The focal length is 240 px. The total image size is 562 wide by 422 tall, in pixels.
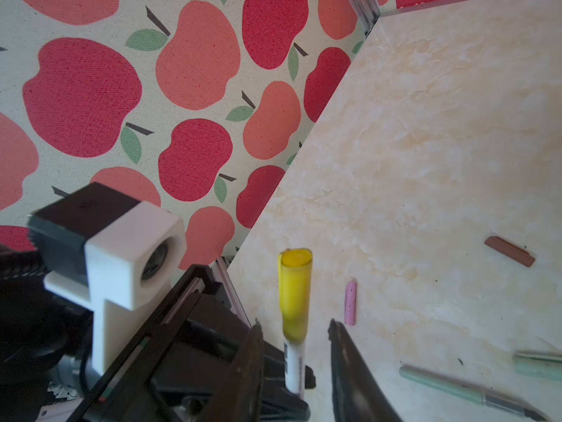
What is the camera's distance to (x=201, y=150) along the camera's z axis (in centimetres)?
54.2

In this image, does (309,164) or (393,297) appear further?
(309,164)

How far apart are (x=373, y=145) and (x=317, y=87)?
0.281m

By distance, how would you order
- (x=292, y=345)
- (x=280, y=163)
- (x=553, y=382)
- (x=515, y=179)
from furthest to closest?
1. (x=280, y=163)
2. (x=515, y=179)
3. (x=553, y=382)
4. (x=292, y=345)

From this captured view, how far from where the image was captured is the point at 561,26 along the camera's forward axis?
275mm

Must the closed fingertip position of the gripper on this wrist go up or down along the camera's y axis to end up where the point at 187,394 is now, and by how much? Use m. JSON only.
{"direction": "down", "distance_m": 0.038}

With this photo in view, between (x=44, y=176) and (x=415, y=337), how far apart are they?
633mm

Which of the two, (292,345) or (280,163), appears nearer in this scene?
(292,345)

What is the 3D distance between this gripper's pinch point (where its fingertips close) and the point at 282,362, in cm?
5.2

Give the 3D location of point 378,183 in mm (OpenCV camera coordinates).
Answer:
(170, -45, 395)

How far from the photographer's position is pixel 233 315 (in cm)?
15.5

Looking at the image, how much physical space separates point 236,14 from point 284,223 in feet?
1.362

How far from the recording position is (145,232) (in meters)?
0.101

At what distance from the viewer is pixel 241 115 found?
550mm

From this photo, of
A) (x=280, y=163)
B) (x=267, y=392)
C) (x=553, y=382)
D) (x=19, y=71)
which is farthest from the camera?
(x=280, y=163)

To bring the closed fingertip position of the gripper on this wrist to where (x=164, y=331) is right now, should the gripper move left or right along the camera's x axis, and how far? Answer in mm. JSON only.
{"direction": "left", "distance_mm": 71}

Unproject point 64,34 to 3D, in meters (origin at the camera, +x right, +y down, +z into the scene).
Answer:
(-0.333, -0.255, 0.374)

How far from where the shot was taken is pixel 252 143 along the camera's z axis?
1.938 feet

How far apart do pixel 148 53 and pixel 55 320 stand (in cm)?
43.7

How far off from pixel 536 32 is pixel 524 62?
0.047 metres

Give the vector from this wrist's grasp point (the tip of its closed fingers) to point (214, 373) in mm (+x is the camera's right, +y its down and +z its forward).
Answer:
(-39, 32, 32)

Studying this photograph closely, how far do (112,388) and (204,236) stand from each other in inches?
20.66

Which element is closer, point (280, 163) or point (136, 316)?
point (136, 316)

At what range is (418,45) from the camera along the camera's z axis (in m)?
0.430

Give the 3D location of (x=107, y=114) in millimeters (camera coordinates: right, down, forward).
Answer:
(-312, -164, 440)

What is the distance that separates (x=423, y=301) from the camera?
294mm

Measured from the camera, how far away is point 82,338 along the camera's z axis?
0.167m
